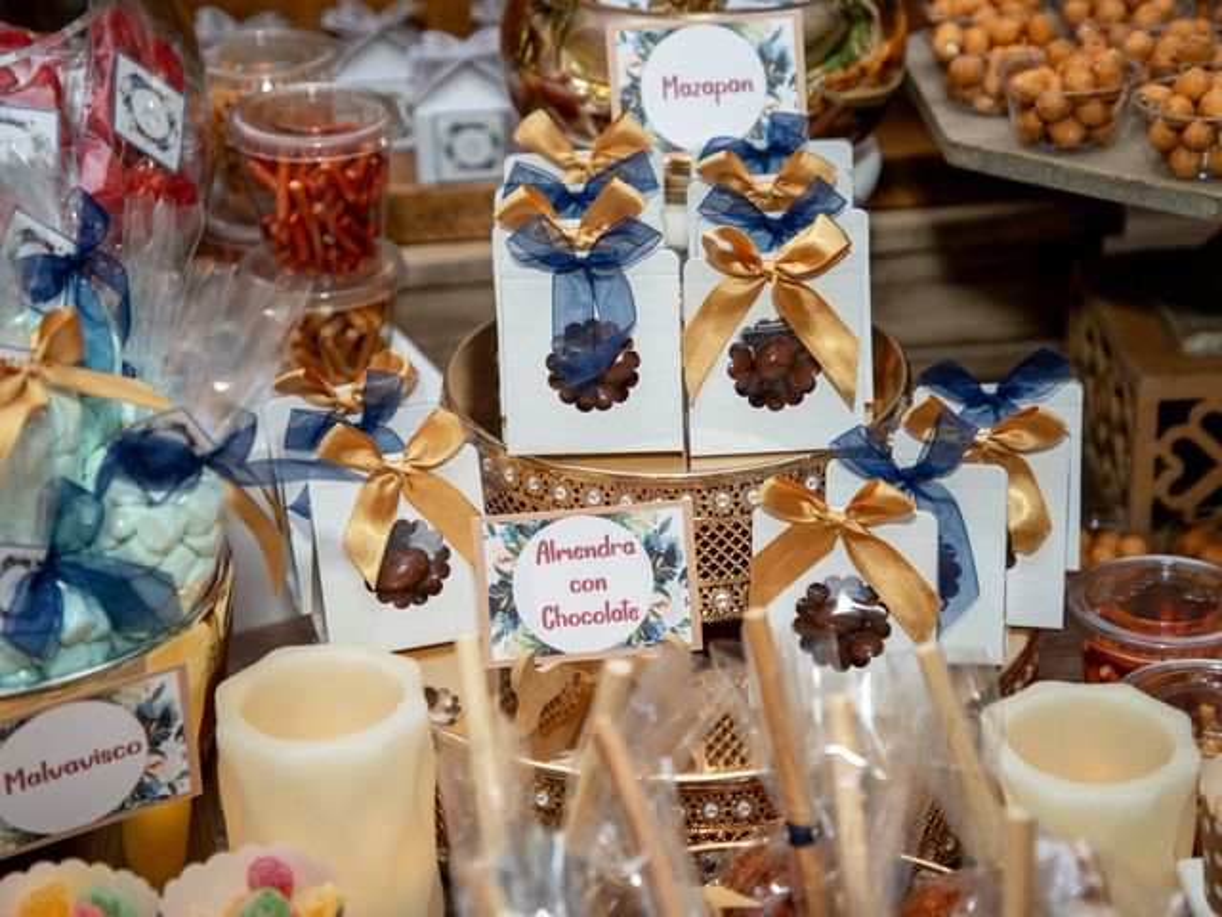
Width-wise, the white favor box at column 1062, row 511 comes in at 82 millimeters.
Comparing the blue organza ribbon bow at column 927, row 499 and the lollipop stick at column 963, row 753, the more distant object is the blue organza ribbon bow.
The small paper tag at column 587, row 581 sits 1091 millimeters from the camera.
